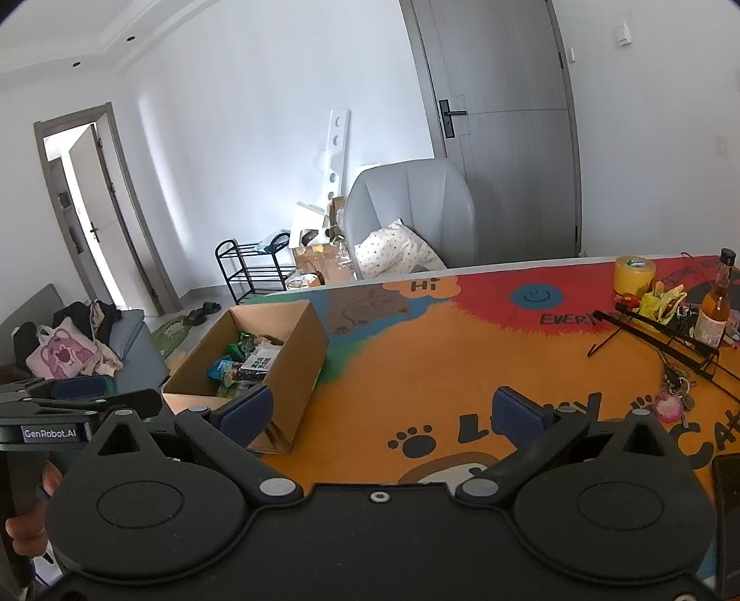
**Question:** Would the yellow tape roll @ column 635, row 274 be more than 0.35 m from the camera in this shot?
[1] No
[2] Yes
**Answer:** [2] Yes

**Question:** Pixel column 335, row 27 is how far from the camera?
[1] 3.05 m
[2] 0.83 m
[3] 1.59 m
[4] 5.87 m
**Answer:** [3] 1.59 m

**Question:** Distance from camera to pixel column 353, row 150 minus distance to pixel column 450, row 248: what is it?
[1] 0.81 m
[2] 1.23 m
**Answer:** [1] 0.81 m

